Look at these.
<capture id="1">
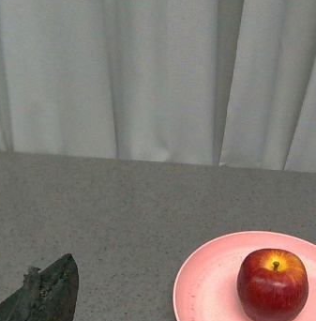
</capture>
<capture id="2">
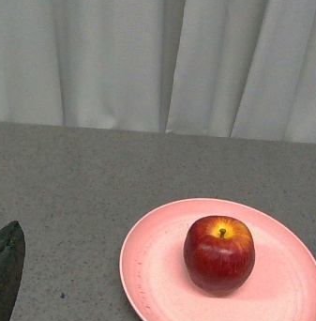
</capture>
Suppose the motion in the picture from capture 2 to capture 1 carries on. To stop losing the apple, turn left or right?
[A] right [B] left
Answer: [A]
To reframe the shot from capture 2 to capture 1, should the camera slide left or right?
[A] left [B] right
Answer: [A]
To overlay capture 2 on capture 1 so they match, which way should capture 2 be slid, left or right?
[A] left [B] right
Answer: [B]
